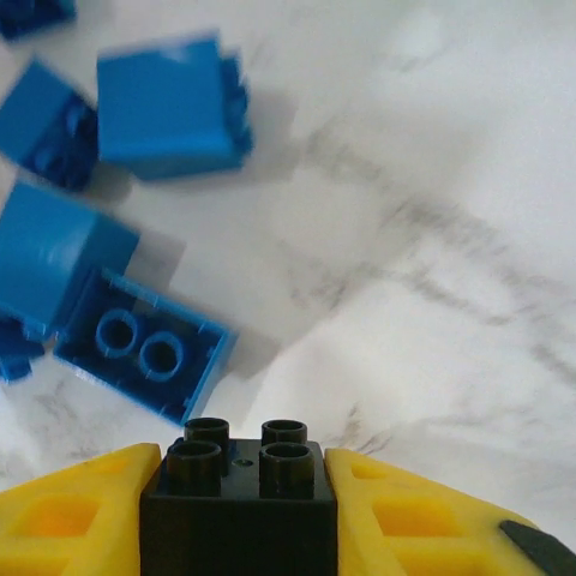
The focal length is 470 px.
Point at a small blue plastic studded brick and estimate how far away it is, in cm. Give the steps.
Location: (42, 126)
Endpoints: (25, 168), (79, 95)
Span in the image = √((79 − 25)² + (168 − 95)²) = 91 px
Actual span ≈ 2.8 cm
Depth = focal length × actual span / span in the image = 470 × 2.8 / 91 = 14.5 cm
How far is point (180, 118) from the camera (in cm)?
13.6
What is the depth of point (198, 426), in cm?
9.3
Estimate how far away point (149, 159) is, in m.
0.145
